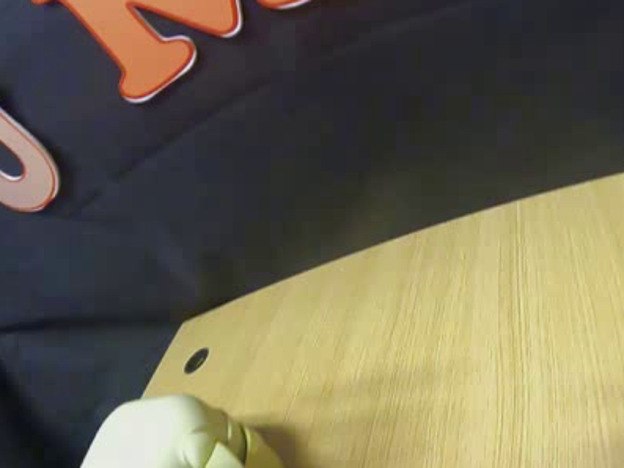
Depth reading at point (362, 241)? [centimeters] 72.2
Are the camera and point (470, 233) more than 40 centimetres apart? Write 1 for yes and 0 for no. 1
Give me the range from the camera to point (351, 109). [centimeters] 56.3
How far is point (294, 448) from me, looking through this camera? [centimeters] 49.2
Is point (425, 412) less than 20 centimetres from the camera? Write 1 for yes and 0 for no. 0
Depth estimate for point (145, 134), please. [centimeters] 62.4
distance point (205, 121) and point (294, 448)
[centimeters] 43.8
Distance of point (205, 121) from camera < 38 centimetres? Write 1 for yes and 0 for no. 0
